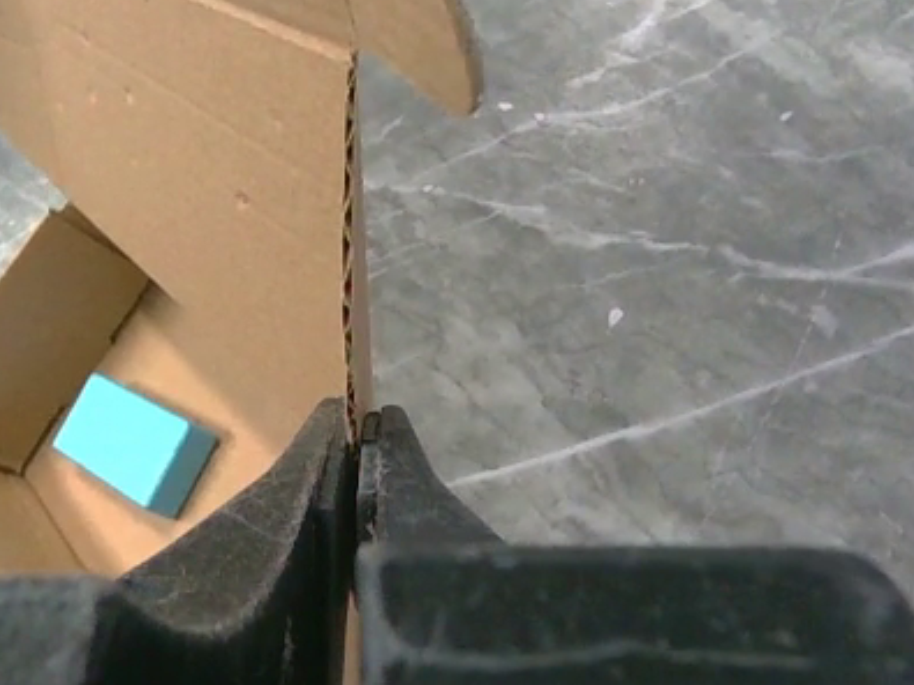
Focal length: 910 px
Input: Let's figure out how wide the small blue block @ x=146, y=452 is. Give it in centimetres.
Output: 2.8
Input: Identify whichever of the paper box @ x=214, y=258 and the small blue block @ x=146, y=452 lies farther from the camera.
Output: small blue block
